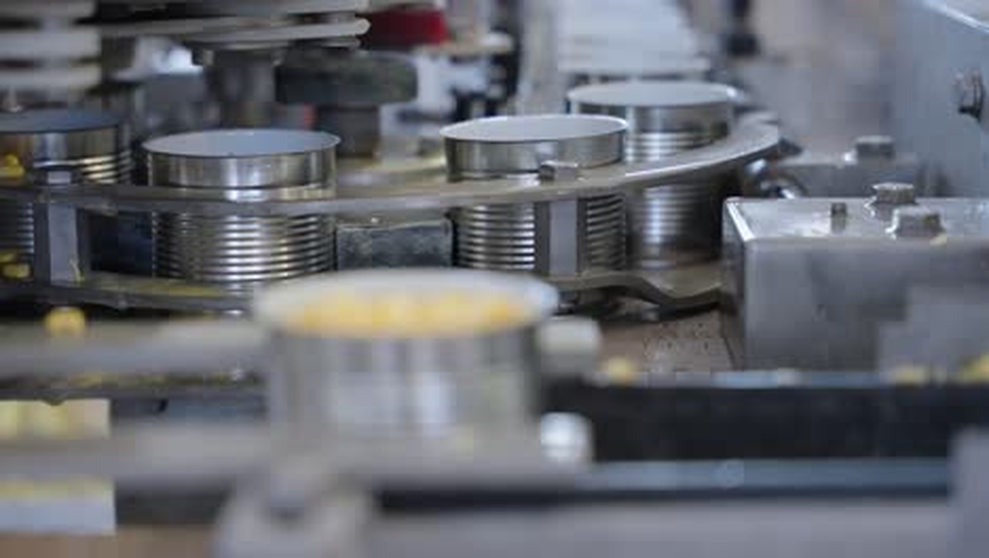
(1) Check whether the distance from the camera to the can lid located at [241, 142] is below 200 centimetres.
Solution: yes
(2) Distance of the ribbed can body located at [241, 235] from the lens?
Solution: 102.6 centimetres
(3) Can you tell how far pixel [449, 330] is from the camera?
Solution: 74.0 centimetres
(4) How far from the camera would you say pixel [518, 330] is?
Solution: 74.6 centimetres
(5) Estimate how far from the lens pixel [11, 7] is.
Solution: 86.4 centimetres
